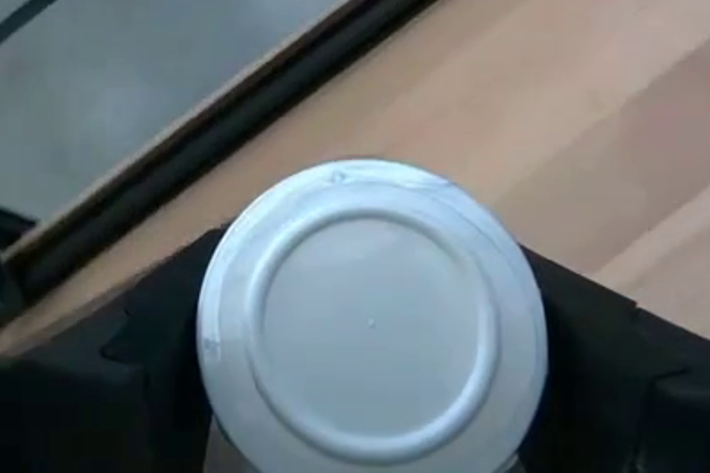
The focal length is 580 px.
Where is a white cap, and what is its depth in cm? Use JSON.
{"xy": [374, 324], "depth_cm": 7.3}
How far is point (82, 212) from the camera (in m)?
0.288
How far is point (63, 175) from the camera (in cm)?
139.3
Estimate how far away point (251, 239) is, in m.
0.078
